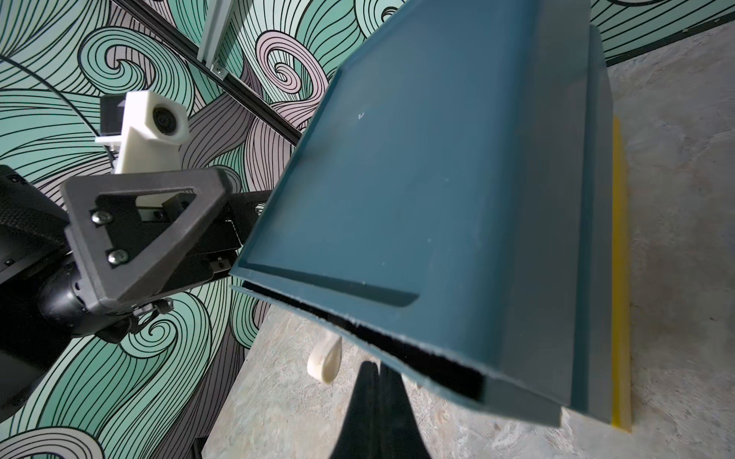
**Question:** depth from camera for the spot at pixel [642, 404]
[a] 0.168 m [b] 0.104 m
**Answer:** [a]

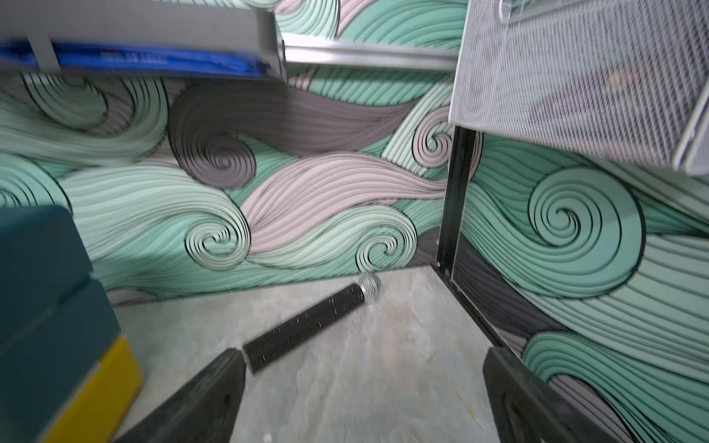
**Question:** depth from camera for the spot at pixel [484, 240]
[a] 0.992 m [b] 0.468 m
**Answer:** [b]

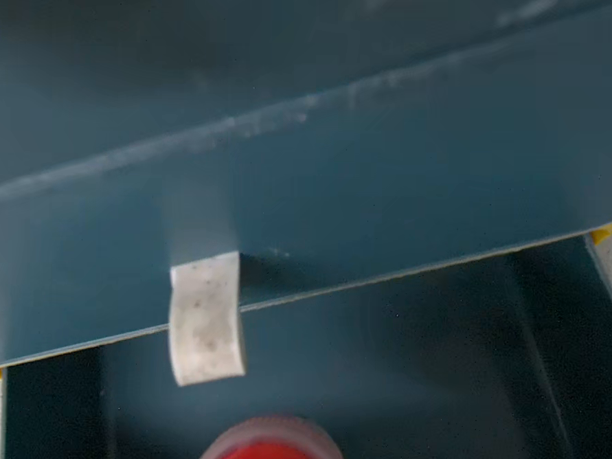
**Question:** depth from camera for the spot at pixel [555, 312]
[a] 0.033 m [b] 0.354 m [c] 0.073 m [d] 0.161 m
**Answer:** [d]

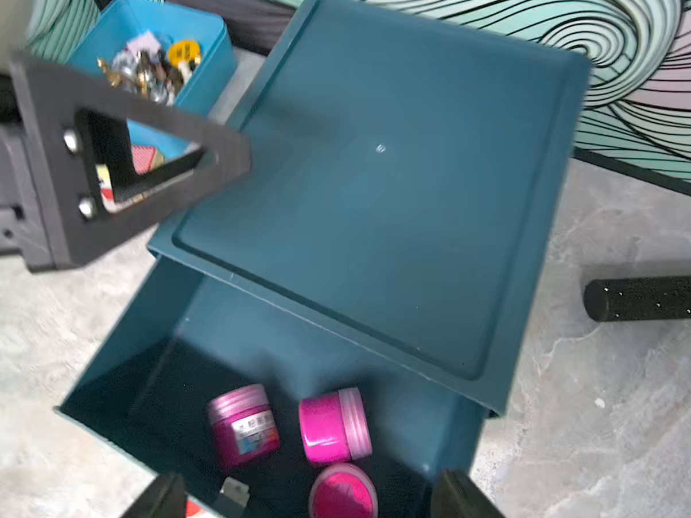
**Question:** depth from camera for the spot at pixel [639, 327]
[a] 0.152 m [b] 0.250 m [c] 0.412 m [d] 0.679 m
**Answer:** [c]

